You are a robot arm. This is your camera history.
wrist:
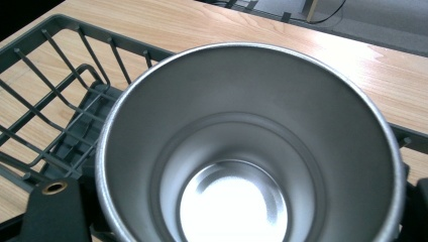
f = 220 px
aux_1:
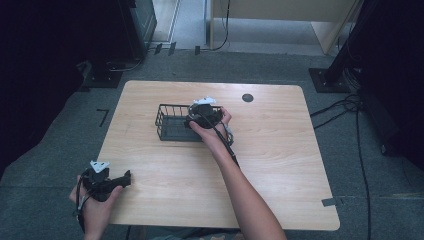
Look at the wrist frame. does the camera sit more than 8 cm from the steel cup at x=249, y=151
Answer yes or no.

yes

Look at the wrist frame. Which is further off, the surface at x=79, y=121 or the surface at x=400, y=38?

the surface at x=400, y=38

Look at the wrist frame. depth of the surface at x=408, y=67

25.4 cm

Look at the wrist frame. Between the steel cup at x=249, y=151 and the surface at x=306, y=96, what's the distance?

4.7 cm

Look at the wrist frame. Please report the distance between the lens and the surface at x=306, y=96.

7.6 cm

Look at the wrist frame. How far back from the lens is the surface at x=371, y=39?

129.9 cm

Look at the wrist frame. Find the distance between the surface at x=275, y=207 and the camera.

10.6 cm

